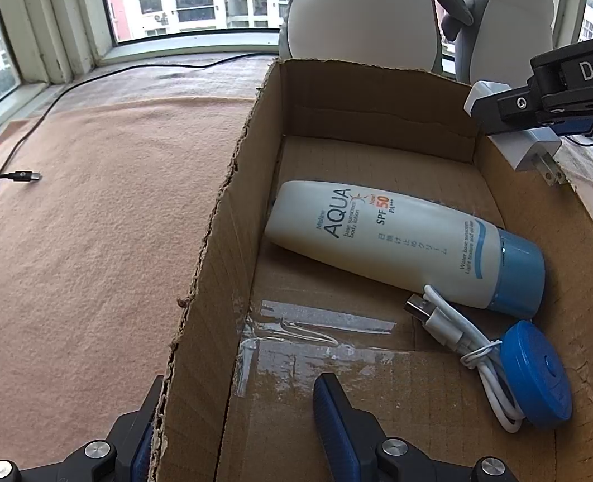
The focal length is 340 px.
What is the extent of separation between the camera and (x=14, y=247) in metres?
0.172

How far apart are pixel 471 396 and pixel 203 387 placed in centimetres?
11.0

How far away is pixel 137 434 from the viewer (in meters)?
0.070

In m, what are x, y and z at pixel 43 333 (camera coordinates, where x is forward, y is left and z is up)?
(0.134, 0.126, -0.043)

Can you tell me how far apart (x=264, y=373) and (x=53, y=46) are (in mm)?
527

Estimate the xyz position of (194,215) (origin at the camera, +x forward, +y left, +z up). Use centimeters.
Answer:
(19.2, 5.8, 1.6)

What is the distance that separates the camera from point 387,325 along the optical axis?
0.145 metres

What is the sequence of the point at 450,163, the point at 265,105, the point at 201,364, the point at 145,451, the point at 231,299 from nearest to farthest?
the point at 145,451 < the point at 201,364 < the point at 231,299 < the point at 265,105 < the point at 450,163

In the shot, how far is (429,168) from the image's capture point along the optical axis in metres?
0.232

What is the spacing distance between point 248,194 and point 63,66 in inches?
18.63

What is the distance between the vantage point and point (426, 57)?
308mm

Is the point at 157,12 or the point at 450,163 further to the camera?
the point at 157,12

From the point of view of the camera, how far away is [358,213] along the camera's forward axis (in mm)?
156

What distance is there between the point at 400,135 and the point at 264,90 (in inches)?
4.54

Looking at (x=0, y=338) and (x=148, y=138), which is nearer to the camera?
(x=0, y=338)

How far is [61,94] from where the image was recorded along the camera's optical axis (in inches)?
14.37

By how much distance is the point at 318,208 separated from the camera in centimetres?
16.0

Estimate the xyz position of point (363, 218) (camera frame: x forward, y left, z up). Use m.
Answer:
(0.154, -0.031, 0.011)

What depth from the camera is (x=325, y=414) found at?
0.325ft

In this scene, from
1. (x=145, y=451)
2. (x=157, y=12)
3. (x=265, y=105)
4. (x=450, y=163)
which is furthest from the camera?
(x=157, y=12)

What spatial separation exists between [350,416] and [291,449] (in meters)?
0.035

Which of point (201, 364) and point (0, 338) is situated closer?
point (201, 364)

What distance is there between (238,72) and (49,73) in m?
0.298
